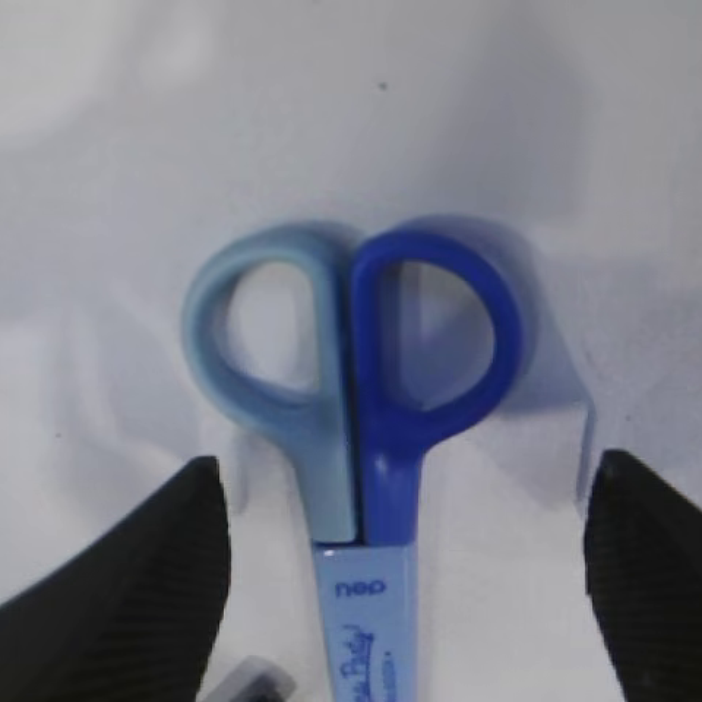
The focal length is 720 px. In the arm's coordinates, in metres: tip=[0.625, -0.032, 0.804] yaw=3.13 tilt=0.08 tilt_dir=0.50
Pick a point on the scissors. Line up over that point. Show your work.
Scissors: pixel (364, 380)
Spot straight below the gripper: (402, 474)
Offset right in the picture ≈ -0.005 m
Offset up in the picture ≈ 0.020 m
Picture right, in the arm's axes = (cos(yaw), sin(yaw)) = (cos(3.13), sin(3.13)) = (-1.000, 0.012)
Picture up, in the arm's axes = (-sin(yaw), cos(yaw)) = (-0.012, -1.000)
Move = offset right × picture right + offset up × picture up = -0.005 × (-1.000, 0.012) + 0.020 × (-0.012, -1.000) = (0.005, -0.020) m
Goal = tip + move = (0.625, -0.032) + (0.005, -0.020) = (0.630, -0.052) m
Distance to move = √(0.005² + (-0.020)²) = 0.021 m
Lined up already (within 0.02 m)? 0.021 ≥ 0.02, so no
